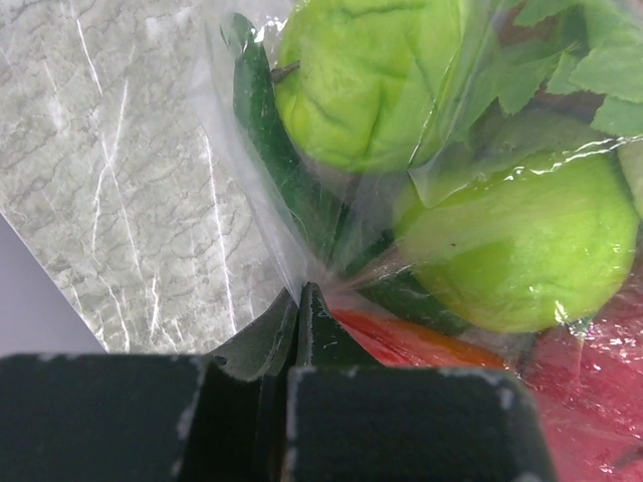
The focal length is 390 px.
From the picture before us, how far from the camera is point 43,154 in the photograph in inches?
7.88

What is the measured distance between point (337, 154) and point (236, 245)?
0.309 feet

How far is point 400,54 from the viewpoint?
11.7 cm

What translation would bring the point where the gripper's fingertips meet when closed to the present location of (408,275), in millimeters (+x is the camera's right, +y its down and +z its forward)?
(40, -5, 2)

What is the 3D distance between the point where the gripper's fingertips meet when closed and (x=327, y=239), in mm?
26

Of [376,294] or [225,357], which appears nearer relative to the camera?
[225,357]

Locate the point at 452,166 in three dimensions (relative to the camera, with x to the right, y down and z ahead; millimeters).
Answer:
(44, -25, 129)

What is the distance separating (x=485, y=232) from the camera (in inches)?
5.11

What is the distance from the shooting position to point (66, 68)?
0.598 ft

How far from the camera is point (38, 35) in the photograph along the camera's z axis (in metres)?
0.178

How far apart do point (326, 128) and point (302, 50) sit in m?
0.025

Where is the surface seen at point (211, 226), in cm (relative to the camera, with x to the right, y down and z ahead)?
(-5.6, -0.9, 20.5)

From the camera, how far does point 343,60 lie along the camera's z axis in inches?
4.70

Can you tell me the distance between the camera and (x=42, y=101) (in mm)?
190

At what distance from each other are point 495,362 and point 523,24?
118 mm

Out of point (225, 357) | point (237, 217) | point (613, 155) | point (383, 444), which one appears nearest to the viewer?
point (383, 444)

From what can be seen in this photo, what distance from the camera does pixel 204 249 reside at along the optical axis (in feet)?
0.689

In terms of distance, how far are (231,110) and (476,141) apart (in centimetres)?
10.6

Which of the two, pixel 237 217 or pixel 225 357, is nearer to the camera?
pixel 225 357

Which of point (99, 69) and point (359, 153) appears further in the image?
point (99, 69)

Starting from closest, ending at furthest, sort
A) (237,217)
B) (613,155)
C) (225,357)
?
1. (225,357)
2. (613,155)
3. (237,217)

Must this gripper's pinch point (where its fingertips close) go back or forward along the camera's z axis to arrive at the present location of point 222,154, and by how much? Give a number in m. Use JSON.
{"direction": "forward", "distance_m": 0.038}

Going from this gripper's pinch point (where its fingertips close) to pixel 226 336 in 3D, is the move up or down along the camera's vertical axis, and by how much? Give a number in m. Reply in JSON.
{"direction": "down", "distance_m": 0.037}

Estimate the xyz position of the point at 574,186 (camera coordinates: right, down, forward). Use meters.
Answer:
(0.078, -0.018, 0.120)

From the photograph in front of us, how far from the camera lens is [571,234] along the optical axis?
0.123m

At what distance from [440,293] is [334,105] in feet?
0.255
